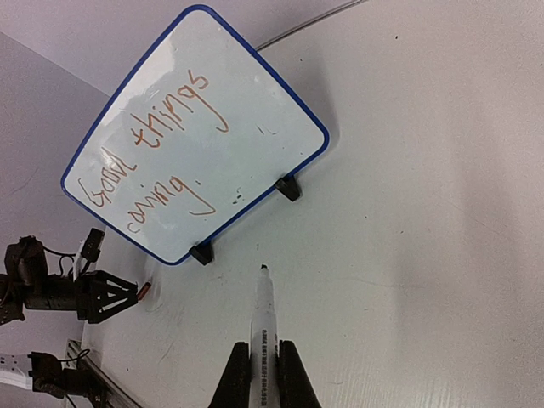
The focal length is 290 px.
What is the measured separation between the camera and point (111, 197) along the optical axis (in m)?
0.347

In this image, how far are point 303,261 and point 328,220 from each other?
5.1 centimetres

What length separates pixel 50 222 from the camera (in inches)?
26.06

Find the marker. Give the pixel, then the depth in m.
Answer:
(264, 327), 0.102 m

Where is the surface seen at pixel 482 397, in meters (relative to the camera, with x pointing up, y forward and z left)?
(-0.148, 0.149, -0.168)

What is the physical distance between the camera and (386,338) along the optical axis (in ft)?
0.728

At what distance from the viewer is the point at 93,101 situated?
2.596 ft

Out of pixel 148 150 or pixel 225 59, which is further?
pixel 148 150

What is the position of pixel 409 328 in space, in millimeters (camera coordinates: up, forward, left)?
(-104, 213, -122)

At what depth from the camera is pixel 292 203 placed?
347 mm

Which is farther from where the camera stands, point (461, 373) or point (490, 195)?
point (490, 195)

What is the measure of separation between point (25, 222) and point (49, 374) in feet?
1.343

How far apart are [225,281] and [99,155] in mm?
226

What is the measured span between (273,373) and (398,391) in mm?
192

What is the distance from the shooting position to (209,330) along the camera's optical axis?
0.359 m

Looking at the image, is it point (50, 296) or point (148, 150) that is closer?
point (148, 150)

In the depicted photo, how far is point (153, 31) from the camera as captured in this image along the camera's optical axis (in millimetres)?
586

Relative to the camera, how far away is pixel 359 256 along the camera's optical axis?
0.883 ft
